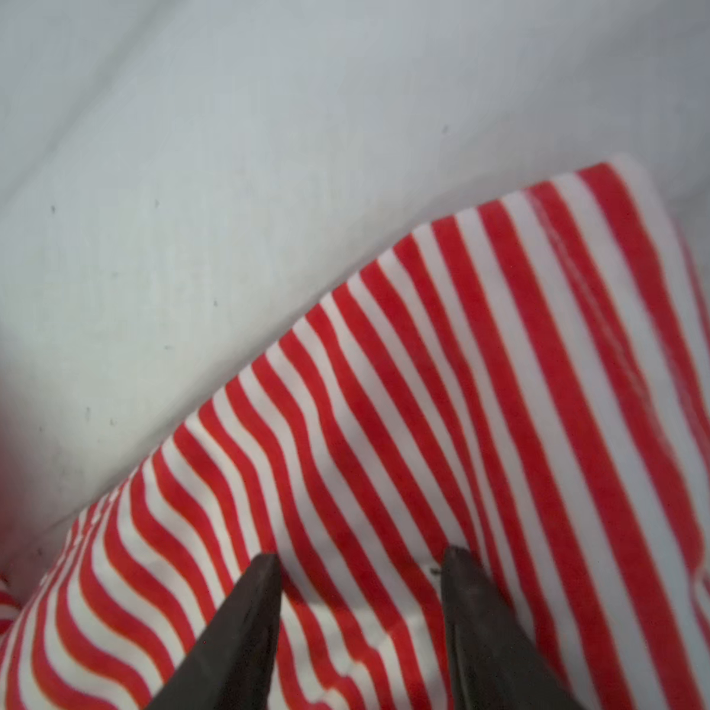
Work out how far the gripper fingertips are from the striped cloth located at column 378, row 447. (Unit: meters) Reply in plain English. roughly 0.028 meters
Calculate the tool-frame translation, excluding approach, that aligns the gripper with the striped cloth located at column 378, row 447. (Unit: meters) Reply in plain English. You'd move 0.006 meters right and 0.025 meters up.
